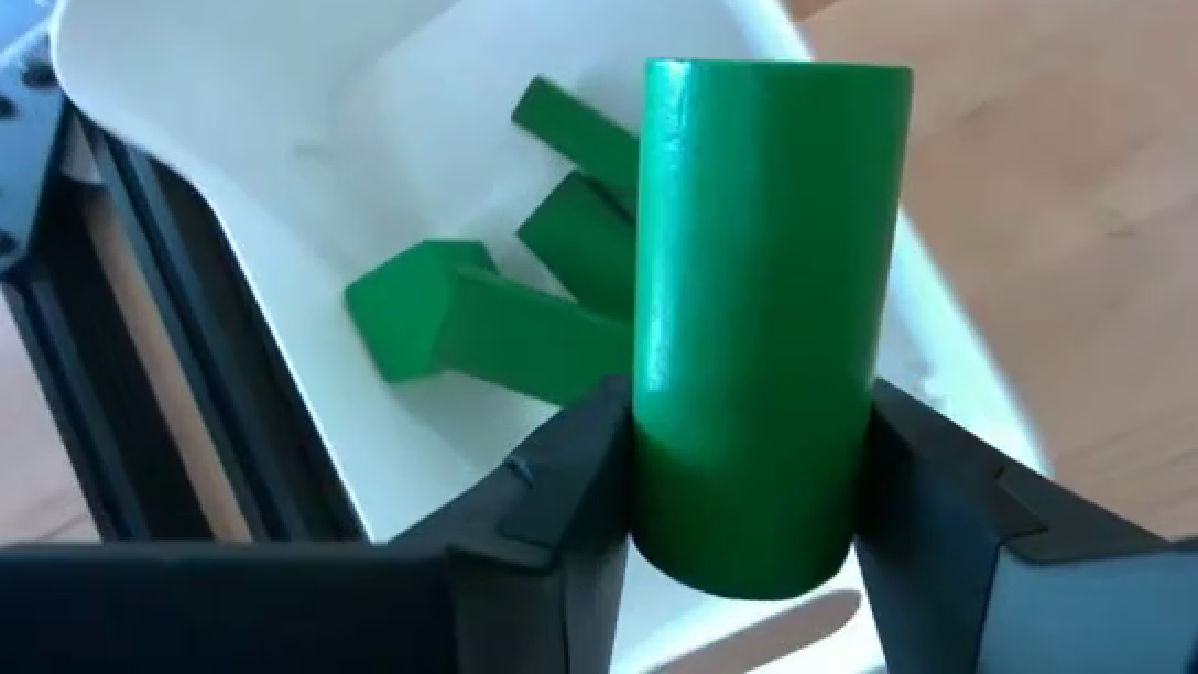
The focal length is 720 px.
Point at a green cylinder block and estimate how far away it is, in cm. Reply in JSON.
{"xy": [769, 135], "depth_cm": 7.1}
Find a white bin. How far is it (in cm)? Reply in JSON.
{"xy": [313, 75], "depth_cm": 20.7}
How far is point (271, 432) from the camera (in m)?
0.220
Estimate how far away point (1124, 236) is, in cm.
18.0
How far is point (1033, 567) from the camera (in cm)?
5.8
